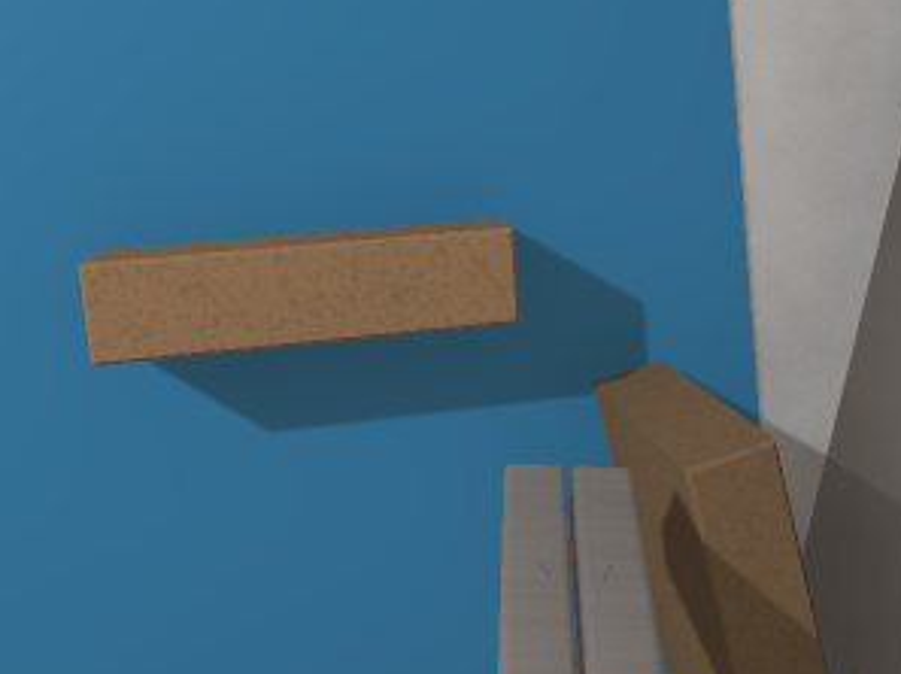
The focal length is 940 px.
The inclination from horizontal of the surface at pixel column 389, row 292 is 0 degrees.
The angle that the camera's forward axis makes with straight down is 14 degrees.
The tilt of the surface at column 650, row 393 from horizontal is 90 degrees.
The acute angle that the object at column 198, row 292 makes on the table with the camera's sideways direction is 4 degrees.
